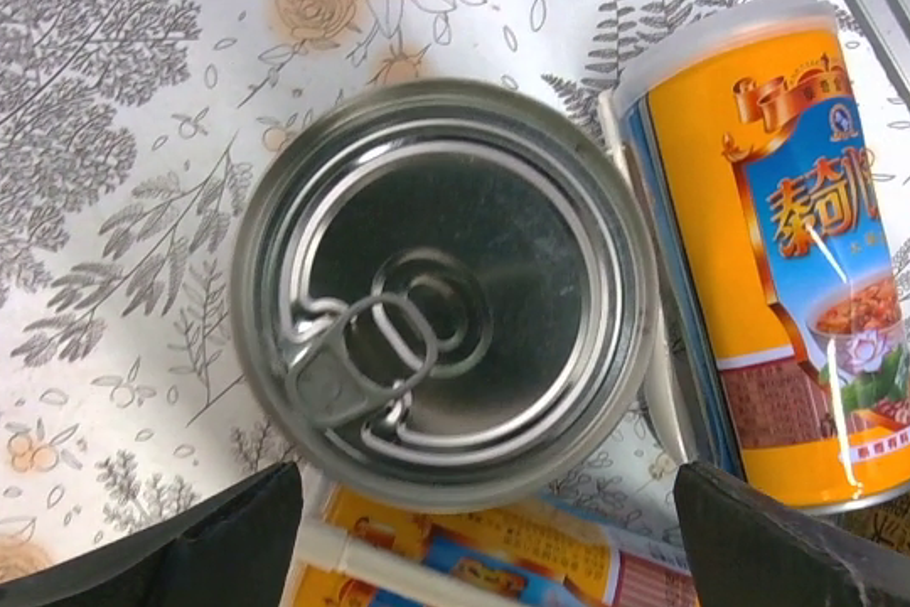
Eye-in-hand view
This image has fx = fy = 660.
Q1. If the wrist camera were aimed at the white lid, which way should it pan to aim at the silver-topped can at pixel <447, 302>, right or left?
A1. Left

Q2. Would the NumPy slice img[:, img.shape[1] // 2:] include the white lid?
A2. Yes

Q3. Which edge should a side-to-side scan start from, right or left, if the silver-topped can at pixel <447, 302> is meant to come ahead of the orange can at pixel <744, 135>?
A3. Left

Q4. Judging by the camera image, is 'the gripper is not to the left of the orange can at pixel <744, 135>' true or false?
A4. False

